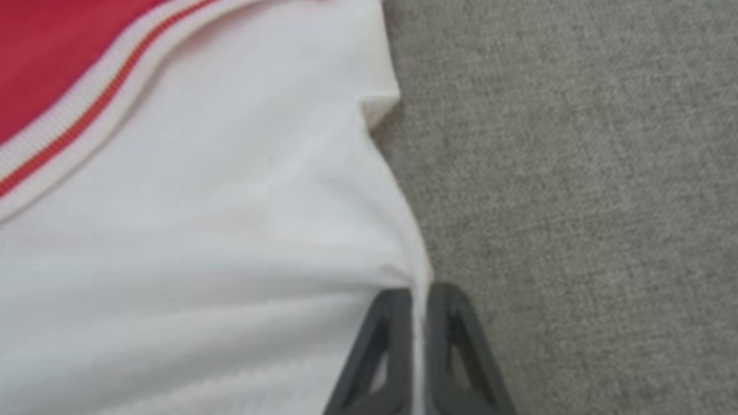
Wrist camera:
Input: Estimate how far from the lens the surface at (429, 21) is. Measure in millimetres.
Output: 142
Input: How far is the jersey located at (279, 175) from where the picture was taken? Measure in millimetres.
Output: 121
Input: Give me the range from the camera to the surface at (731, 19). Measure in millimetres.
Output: 129
